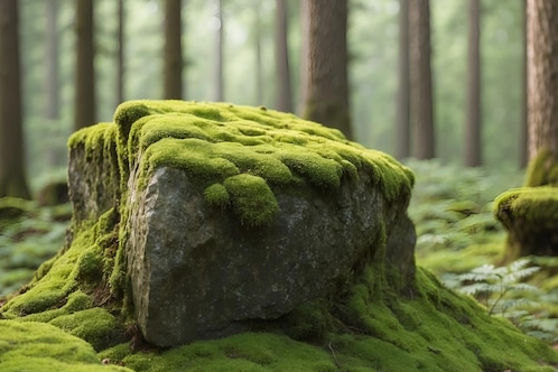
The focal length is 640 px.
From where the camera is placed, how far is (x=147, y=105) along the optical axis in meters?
6.23

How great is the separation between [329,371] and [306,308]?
0.63m

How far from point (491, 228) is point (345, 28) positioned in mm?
4613

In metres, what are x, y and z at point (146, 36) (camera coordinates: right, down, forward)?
(-8.18, -9.22, 39.45)

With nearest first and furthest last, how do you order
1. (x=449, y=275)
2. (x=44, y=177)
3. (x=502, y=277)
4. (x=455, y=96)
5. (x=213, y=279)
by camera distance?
1. (x=213, y=279)
2. (x=502, y=277)
3. (x=449, y=275)
4. (x=44, y=177)
5. (x=455, y=96)

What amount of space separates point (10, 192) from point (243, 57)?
44.5m

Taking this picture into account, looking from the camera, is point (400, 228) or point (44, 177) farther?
point (44, 177)

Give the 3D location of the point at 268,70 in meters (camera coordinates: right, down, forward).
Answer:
(-0.80, -8.63, 47.90)

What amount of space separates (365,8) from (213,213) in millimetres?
24570

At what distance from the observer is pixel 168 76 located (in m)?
14.3

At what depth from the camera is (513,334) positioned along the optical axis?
7.45 meters

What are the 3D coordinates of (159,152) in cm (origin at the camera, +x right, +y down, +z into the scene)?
(-96, -26, 512)

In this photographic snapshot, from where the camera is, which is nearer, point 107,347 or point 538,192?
point 107,347

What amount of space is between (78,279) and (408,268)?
3495 millimetres

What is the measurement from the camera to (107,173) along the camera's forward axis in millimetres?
6695

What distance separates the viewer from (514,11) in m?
33.8

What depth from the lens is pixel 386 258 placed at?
6.85 meters

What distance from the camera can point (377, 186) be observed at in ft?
20.8

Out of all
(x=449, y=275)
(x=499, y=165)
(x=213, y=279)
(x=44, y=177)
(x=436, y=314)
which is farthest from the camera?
(x=499, y=165)

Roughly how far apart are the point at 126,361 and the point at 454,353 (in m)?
3.14

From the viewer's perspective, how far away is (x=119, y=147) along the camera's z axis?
20.3 feet

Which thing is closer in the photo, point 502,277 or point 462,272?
point 502,277

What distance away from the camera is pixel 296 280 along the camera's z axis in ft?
17.8
